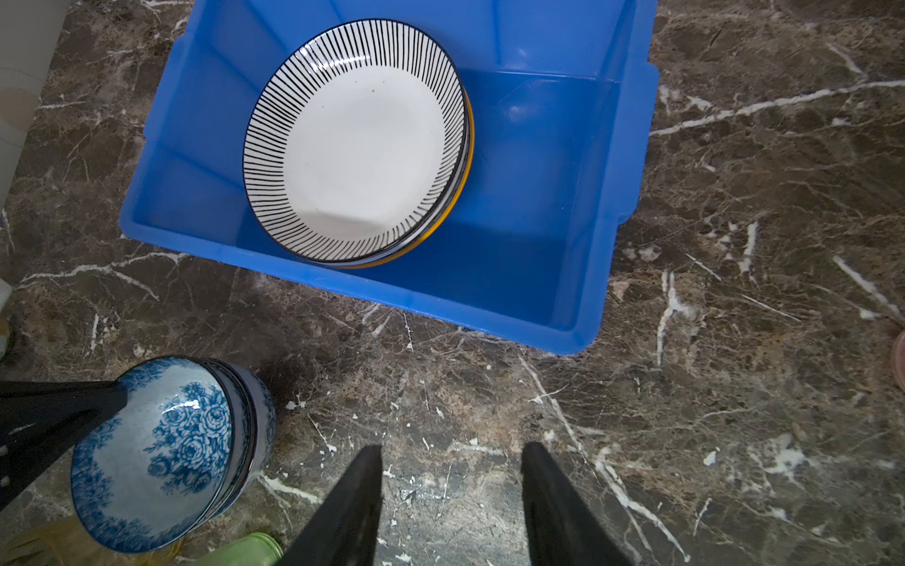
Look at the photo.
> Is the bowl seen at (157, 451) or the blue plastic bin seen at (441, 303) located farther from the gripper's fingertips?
The bowl.
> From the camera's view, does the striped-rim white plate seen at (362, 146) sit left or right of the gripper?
Left.
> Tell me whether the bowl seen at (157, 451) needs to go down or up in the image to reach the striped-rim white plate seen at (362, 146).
Up.
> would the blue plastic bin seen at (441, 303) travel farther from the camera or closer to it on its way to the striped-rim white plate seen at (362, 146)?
Farther.
